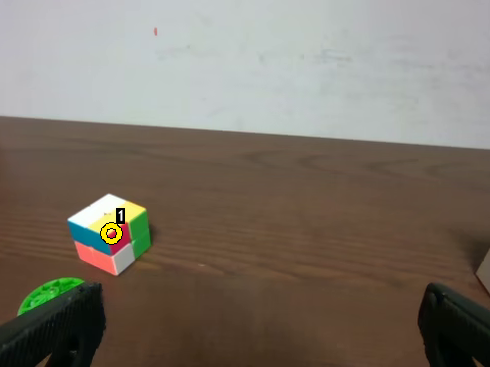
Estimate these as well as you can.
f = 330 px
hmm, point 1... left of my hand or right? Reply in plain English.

Should be left.

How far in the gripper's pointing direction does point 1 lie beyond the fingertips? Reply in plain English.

16.8 cm from the fingertips.

